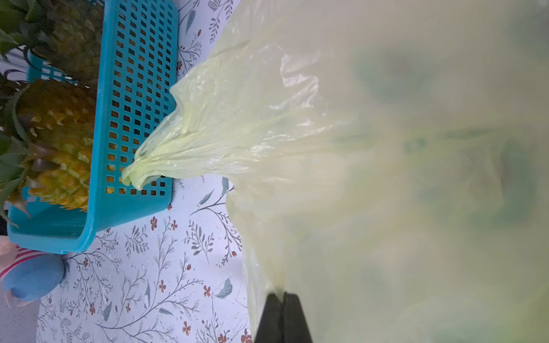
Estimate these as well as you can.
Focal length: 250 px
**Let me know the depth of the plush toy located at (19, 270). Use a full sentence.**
The camera sees the plush toy located at (19, 270) at a depth of 43.9cm.

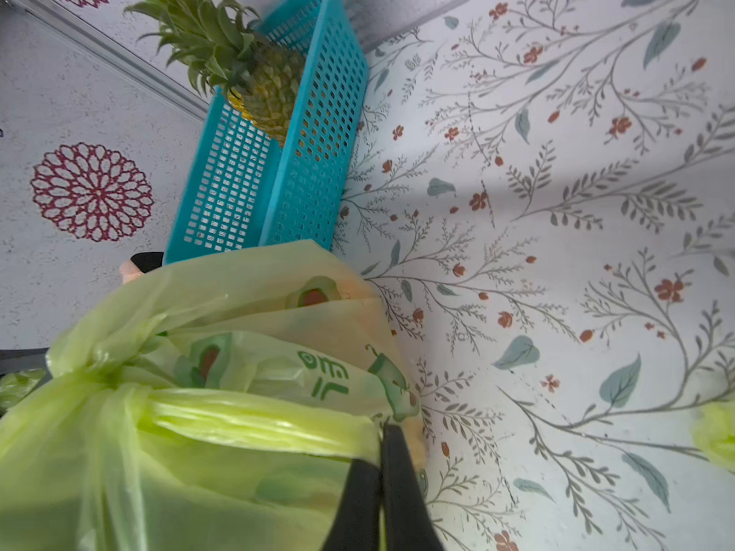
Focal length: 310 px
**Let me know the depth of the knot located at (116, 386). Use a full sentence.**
The camera sees the knot located at (116, 386) at a depth of 12.6cm.

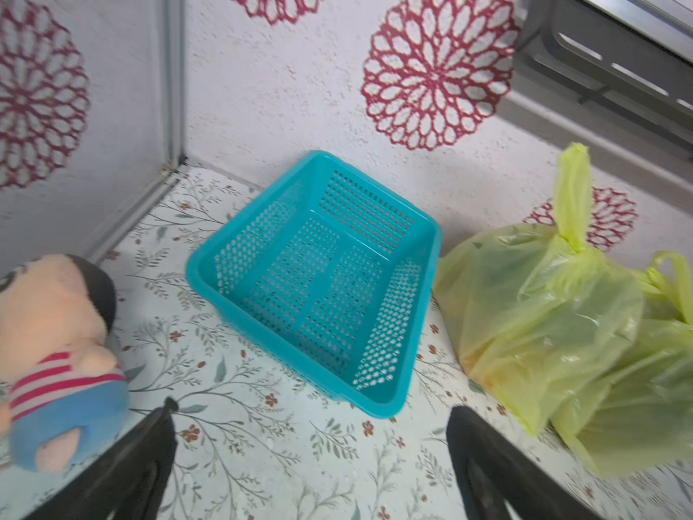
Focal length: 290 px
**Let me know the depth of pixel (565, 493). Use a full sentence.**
The camera sees pixel (565, 493) at a depth of 6.5cm.

